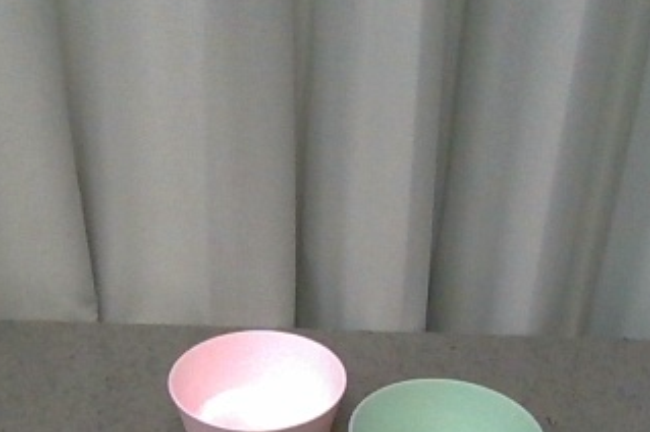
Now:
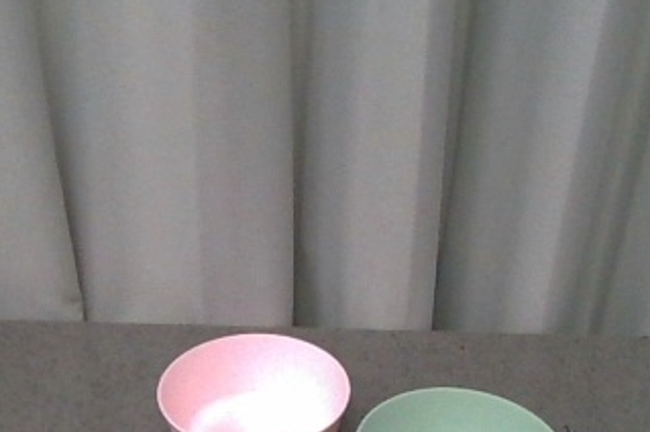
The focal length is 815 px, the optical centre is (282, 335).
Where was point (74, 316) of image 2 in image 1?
[89, 317]
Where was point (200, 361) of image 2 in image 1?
[208, 355]
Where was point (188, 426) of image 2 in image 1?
[198, 412]
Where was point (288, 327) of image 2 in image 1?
[290, 327]
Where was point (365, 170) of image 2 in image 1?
[362, 179]
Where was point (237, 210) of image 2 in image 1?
[243, 217]
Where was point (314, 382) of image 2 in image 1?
[313, 373]
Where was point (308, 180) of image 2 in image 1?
[310, 189]
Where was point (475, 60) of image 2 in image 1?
[465, 78]
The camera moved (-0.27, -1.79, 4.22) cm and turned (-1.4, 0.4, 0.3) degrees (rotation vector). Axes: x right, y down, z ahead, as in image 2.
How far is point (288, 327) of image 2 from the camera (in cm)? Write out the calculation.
Match in image 1: (290, 327)
Lens distortion: small
With the camera's turn undone = (290, 327) rotated by (1.4, -0.4, -0.3) degrees = (284, 307)
Shift in y = 307 - 327 = -20 px
Pixels from centre = 307 - 335 = -28 px
Depth = (focal length · move down - pixels from centre · move ahead) / shift = (815 · (-1.79) - (-28) · 4.22) / (-20) = (-1458.85 - (-118.16)) / (-20) = -1340.69 / (-20) = 67.0 cm
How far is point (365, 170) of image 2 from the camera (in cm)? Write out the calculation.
Match in image 1: (362, 179)
Lens distortion: small
With the camera's turn undone = (362, 179) rotated by (1.4, -0.4, -0.3) degrees = (356, 158)
Shift in y = 158 - 170 = -12 px
Pixels from centre = 158 - 335 = -177 px
Depth = (focal length · move down - pixels from centre · move ahead) / shift = (815 · (-1.79) - (-177) · 4.22) / (-12) = (-1458.85 - (-746.94)) / (-12) = -711.91 / (-12) = 59.3 cm
